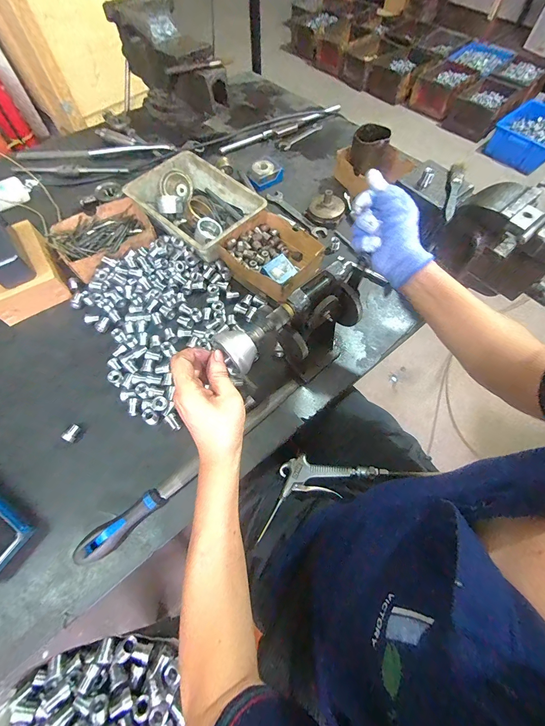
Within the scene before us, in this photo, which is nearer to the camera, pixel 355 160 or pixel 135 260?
pixel 135 260

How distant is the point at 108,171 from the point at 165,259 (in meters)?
0.343

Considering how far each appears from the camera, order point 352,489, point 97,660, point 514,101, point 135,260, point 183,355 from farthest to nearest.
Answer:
point 514,101 → point 135,260 → point 352,489 → point 97,660 → point 183,355

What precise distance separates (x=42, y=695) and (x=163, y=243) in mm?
660

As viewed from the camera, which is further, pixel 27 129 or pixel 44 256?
pixel 27 129

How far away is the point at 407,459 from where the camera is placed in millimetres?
537

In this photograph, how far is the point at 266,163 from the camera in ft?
2.347

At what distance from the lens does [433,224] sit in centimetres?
53.7

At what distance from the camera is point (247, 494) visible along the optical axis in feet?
1.790

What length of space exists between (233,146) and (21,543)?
35.43 inches

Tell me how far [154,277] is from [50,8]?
1783mm

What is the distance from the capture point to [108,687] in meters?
0.352

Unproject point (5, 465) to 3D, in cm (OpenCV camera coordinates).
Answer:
(-37.8, 14.6, 43.4)

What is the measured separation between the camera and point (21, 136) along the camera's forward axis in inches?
67.07

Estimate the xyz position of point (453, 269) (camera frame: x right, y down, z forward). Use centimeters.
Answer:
(34.4, -17.9, 58.4)

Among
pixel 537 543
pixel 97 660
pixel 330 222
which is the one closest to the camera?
pixel 537 543

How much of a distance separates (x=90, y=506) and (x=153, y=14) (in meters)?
1.087

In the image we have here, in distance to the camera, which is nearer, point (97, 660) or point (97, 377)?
point (97, 660)

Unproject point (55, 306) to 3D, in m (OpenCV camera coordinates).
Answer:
(-0.400, -0.105, 0.564)

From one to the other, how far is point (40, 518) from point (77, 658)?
17.2 centimetres

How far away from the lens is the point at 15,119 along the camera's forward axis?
1657 millimetres

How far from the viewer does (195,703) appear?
9.37 inches

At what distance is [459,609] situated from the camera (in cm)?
14.3
